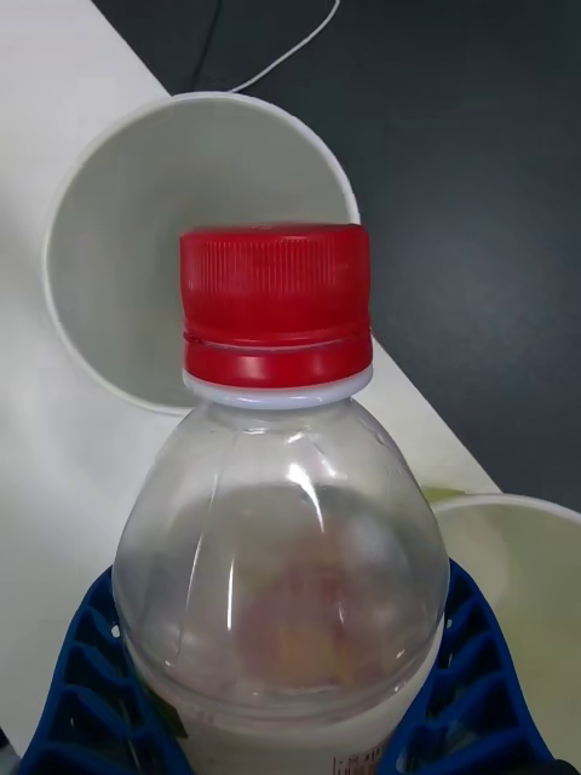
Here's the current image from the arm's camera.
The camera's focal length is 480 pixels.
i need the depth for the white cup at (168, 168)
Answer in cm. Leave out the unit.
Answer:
36.0
